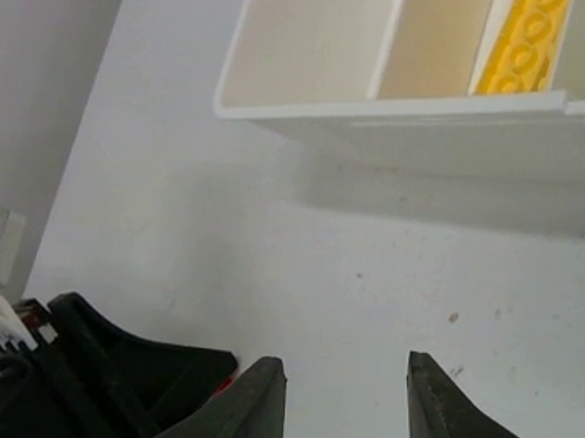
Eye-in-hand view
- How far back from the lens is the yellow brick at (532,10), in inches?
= 12.5
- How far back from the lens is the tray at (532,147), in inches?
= 9.6
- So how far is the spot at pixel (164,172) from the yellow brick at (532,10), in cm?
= 33.9
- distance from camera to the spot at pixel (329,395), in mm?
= 356
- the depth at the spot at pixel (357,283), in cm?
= 36.6
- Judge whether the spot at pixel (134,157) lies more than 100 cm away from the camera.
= No
